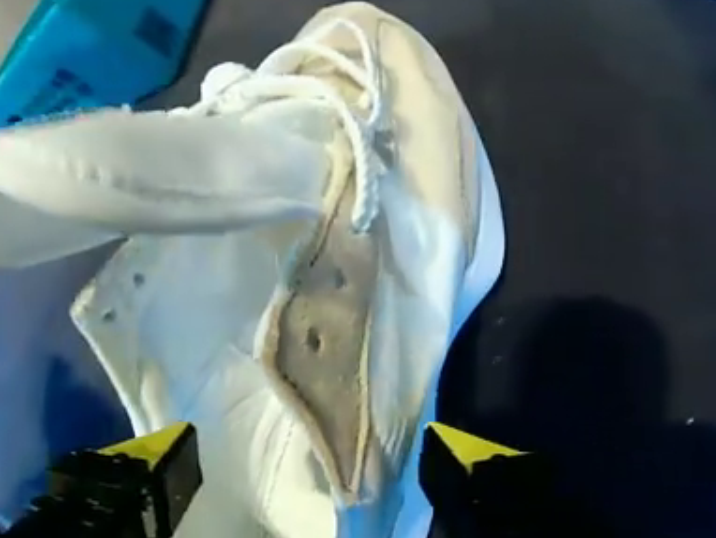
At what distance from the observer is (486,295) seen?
0.544 feet

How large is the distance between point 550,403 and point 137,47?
1.279 ft

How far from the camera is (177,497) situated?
0.258 feet

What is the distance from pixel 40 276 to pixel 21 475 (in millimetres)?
271

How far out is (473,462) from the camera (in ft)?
0.27

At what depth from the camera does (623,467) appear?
4.84 inches

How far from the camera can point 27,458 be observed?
312 mm

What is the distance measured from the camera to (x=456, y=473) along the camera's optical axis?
8.3 cm

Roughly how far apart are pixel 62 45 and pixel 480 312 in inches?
15.11

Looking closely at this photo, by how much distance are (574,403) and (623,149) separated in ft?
0.39

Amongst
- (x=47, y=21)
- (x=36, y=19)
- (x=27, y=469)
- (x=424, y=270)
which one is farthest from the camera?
(x=36, y=19)

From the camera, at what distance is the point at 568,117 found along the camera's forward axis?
16.5 centimetres

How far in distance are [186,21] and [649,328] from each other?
1.429 feet

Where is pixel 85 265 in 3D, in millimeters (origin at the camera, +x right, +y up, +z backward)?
(-254, 6, -307)

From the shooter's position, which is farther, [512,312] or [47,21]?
[47,21]

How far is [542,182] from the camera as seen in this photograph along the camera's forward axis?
0.544 ft

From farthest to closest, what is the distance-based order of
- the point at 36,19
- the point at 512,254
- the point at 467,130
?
the point at 36,19, the point at 512,254, the point at 467,130

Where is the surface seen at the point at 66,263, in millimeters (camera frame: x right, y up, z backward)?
(-299, 9, -327)

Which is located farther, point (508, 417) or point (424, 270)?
point (508, 417)

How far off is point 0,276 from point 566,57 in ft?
2.48

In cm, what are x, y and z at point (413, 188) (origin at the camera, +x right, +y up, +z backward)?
(1.8, 2.6, -12.3)

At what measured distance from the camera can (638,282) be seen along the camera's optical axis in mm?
139

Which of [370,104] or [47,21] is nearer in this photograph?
[370,104]
